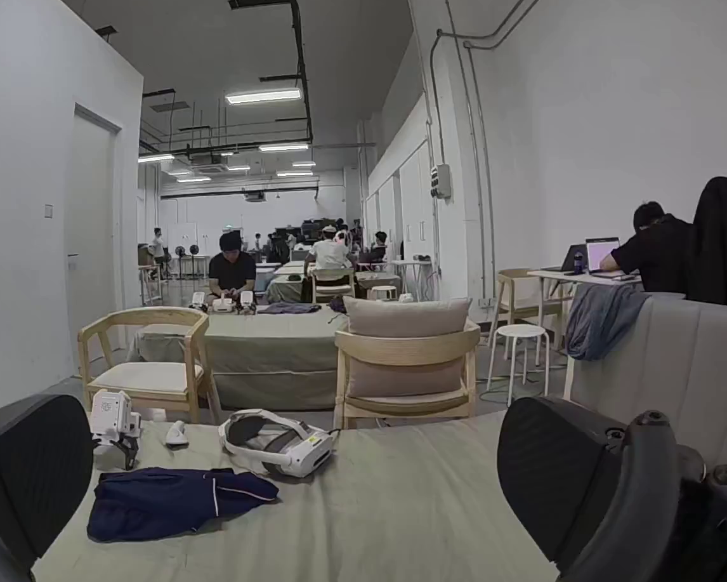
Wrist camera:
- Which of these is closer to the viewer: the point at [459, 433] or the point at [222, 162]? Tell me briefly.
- the point at [459, 433]
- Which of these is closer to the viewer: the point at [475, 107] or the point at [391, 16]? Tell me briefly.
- the point at [475, 107]
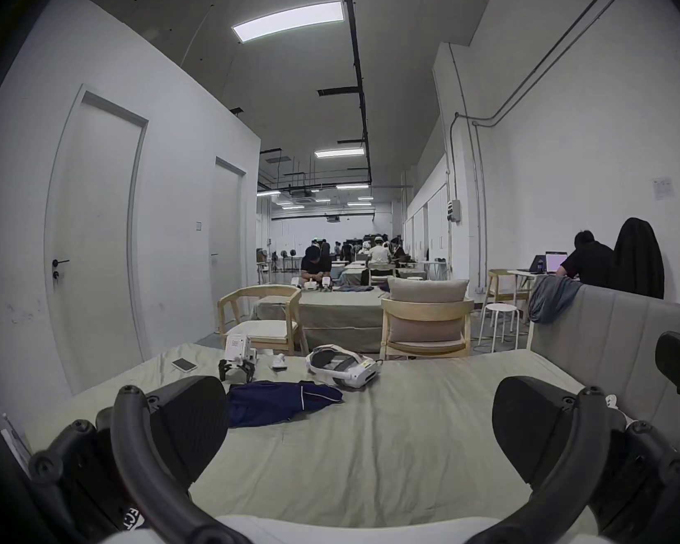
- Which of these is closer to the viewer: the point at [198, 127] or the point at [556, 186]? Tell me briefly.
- the point at [556, 186]
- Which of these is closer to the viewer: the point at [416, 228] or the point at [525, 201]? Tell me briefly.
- the point at [525, 201]
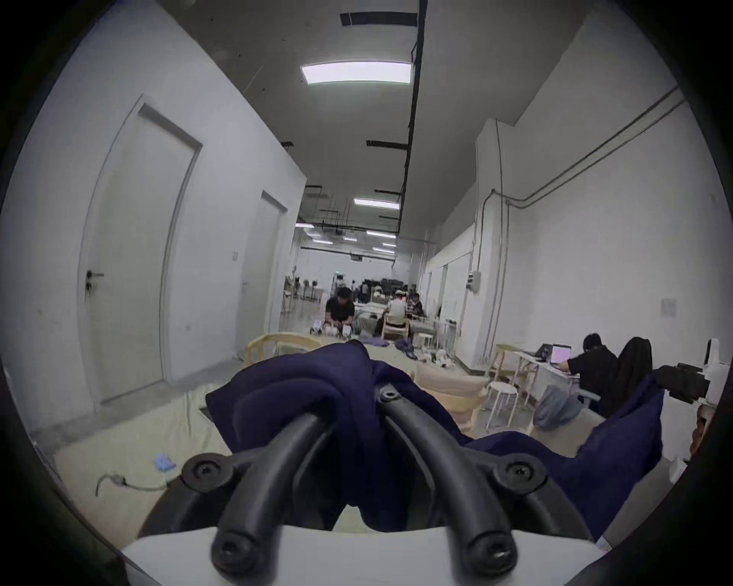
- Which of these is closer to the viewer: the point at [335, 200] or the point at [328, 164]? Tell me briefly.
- the point at [328, 164]
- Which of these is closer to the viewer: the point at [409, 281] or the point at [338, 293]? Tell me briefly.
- the point at [338, 293]
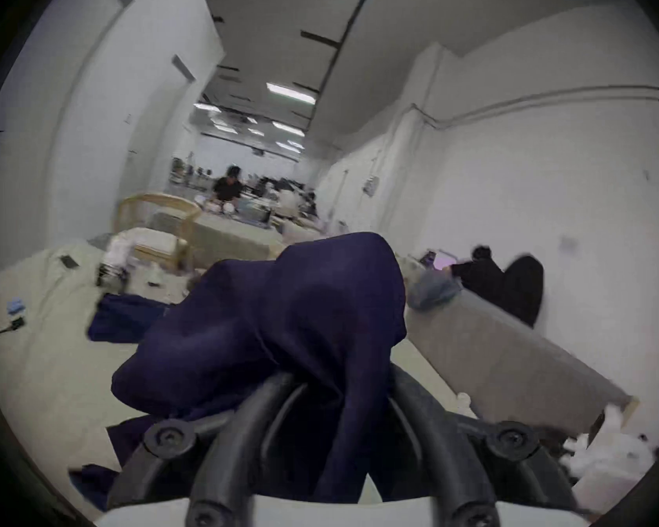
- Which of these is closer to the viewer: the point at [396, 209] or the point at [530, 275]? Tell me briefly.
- the point at [530, 275]
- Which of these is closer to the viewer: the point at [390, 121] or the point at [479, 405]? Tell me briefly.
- the point at [479, 405]
